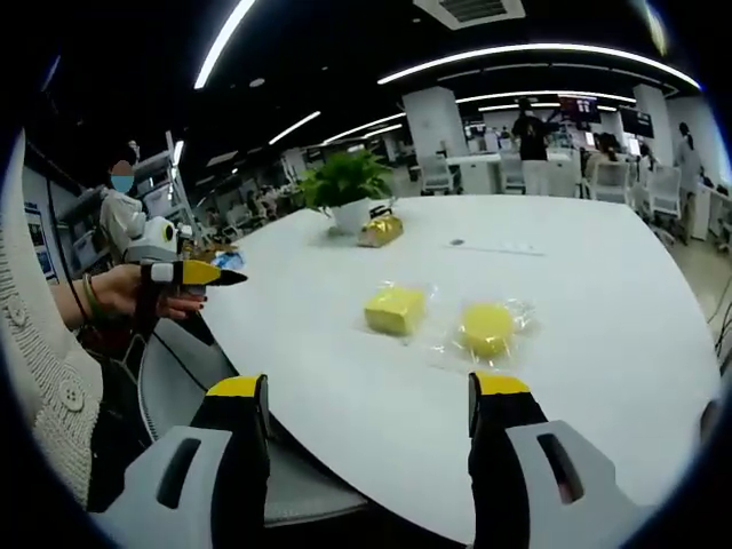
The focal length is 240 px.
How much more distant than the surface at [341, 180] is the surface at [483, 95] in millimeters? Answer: 3304
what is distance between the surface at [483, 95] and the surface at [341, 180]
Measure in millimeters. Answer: 5814
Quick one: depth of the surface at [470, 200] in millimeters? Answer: 1014
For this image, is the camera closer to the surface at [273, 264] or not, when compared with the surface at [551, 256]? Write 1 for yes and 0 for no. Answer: 0
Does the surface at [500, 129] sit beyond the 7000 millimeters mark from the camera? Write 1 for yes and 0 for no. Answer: 0
